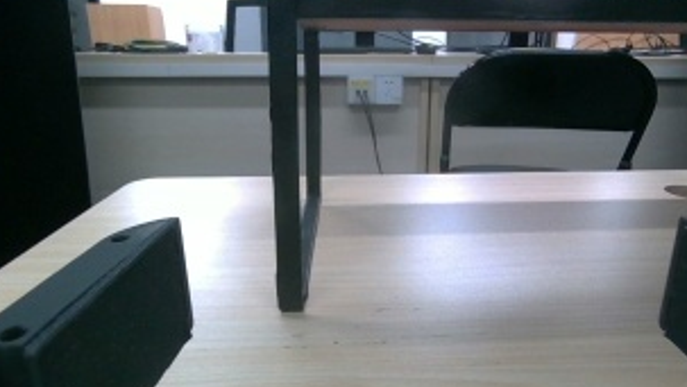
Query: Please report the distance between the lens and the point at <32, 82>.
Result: 118.7 centimetres.
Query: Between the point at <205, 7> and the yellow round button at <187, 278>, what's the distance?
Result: Not found.
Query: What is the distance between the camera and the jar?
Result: Not in frame.
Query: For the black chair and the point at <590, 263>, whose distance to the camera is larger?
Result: The black chair.
